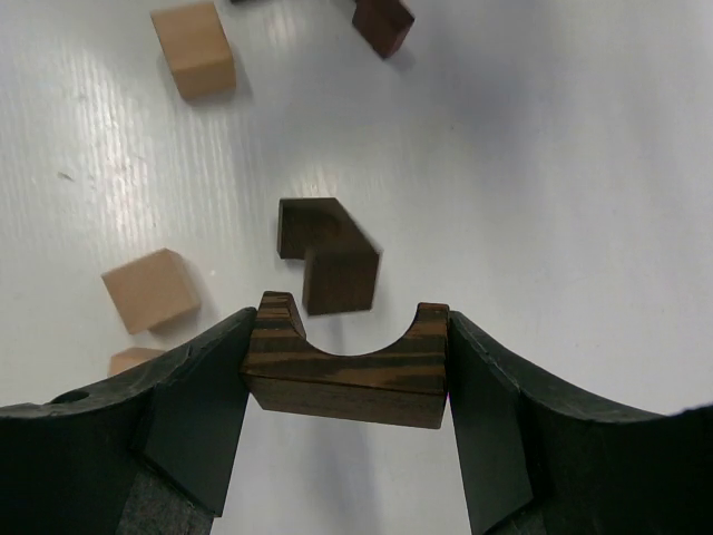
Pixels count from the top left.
In this image, is the counter at (535, 167) over 58 centimetres away from the camera?
no
In this image, is the dark arch block at (345, 373) over 6 centimetres away from the camera?
yes
In this image, is the dark notched block at (330, 256) over 7 centimetres away from the camera?
yes
In this image, is the spot at (368, 222) over 20 centimetres away from the camera?
yes
